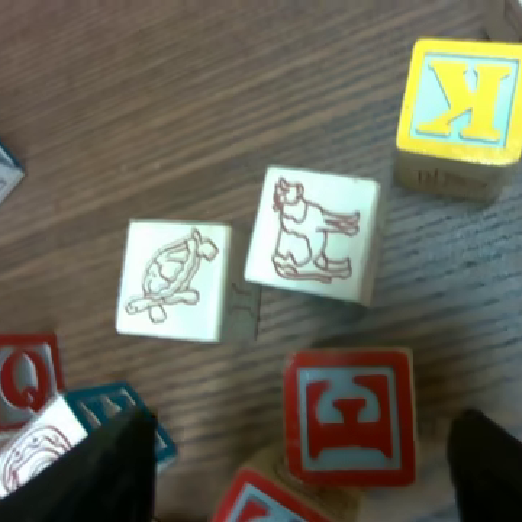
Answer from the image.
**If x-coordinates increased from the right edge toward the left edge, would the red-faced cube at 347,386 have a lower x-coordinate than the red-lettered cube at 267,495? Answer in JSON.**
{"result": "yes"}

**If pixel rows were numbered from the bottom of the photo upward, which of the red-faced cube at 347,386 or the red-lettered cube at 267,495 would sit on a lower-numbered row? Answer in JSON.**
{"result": "the red-lettered cube"}

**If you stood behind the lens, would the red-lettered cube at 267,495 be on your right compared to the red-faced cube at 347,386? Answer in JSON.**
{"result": "no"}

